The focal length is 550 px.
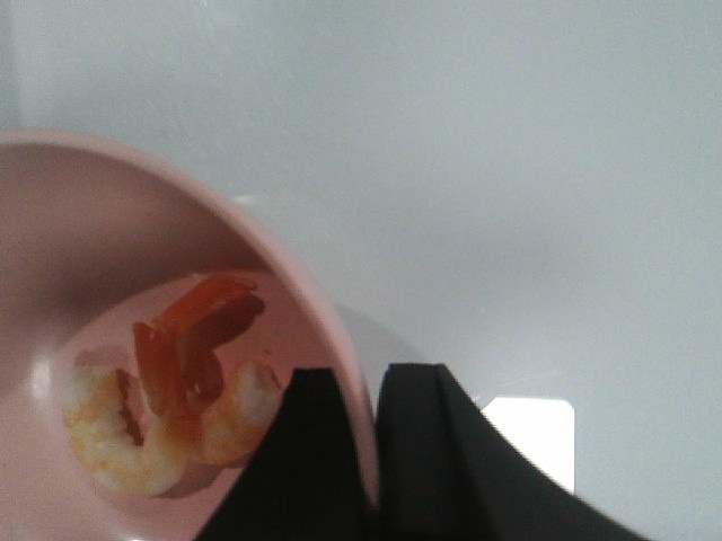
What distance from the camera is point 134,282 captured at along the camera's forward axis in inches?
5.88

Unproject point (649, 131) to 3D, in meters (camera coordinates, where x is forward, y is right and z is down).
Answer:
(0.173, 0.090, -0.039)

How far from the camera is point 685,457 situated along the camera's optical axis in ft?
0.579

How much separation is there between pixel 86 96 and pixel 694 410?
22.2cm

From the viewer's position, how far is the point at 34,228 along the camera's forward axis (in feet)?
0.423

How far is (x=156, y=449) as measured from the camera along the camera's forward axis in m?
0.151

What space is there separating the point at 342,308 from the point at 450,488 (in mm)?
102

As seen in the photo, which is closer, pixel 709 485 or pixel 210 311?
pixel 210 311

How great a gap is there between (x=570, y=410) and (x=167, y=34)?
17.9cm

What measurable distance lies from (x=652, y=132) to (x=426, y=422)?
13.1 centimetres

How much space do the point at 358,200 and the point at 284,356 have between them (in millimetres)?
56

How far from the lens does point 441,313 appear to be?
0.180 meters

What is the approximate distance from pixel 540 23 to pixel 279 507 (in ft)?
0.528

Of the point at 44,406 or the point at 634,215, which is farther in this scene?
the point at 634,215

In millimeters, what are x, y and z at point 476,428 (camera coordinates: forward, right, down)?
(87, 18, 27)

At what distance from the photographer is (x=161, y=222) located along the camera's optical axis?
0.135 metres

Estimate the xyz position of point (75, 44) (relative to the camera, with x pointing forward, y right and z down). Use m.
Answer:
(0.188, -0.095, -0.072)

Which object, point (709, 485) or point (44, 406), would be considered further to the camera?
point (709, 485)

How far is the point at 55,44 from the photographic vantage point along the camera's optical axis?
18.9 cm

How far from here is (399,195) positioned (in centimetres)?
17.8

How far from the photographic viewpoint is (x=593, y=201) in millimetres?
175
